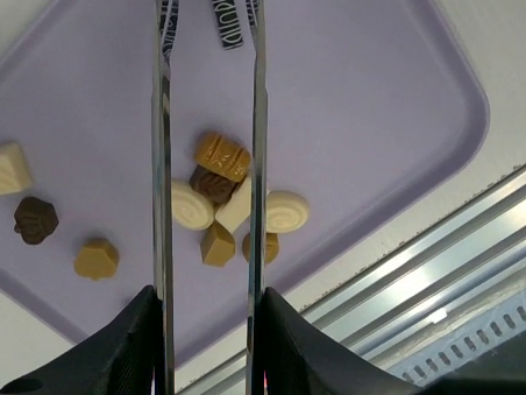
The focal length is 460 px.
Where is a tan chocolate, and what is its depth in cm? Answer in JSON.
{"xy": [221, 155], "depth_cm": 25.8}
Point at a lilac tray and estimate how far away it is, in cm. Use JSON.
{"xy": [378, 105], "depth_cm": 26.5}
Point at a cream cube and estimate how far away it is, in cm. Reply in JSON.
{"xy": [1, 169], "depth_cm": 25.9}
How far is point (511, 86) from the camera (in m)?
0.265
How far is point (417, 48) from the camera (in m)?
0.251
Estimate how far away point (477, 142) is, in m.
0.269
